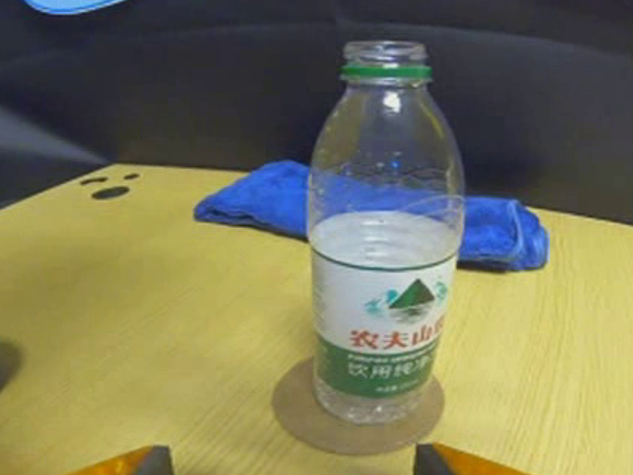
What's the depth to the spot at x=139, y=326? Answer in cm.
33.8
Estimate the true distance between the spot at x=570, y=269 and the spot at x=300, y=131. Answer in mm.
353
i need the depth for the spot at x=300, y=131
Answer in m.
0.596
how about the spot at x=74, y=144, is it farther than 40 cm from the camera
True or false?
true
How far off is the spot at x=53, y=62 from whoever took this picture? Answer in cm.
62.3
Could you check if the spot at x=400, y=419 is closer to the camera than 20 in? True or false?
true
